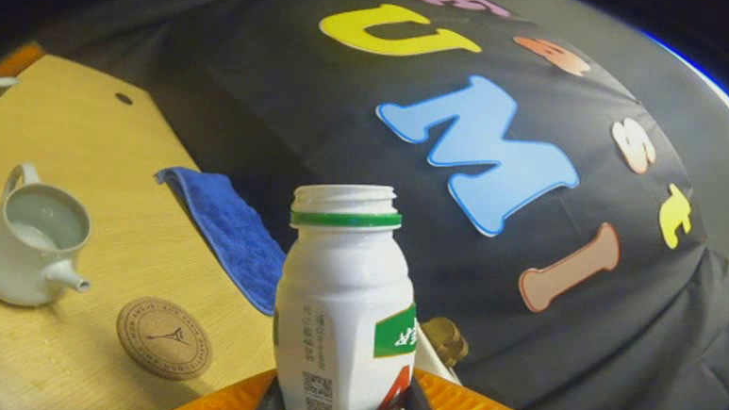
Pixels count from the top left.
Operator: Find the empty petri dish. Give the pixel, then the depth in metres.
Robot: not in this picture
